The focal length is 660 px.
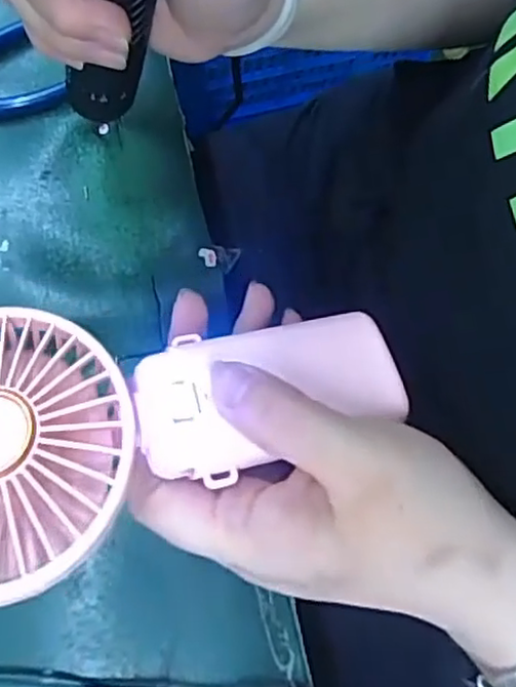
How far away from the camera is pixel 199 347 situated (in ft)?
0.825

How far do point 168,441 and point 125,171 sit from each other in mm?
163

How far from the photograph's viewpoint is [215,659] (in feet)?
1.043

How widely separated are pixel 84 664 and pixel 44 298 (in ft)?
0.499

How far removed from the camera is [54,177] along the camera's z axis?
33.0 centimetres

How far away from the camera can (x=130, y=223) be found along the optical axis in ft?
1.100

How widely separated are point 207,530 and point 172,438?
0.030m

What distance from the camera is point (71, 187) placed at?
33.2 centimetres

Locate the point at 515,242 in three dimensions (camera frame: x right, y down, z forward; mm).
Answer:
(89, -38, 244)

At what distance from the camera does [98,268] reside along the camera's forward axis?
328 millimetres

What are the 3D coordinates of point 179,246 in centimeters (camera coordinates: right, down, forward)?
(-4.1, -5.1, 33.6)

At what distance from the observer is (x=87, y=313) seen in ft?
1.045

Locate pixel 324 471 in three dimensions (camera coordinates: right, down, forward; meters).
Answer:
(0.019, 0.036, 0.227)

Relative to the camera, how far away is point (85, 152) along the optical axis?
334mm

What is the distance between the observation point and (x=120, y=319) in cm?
32.2
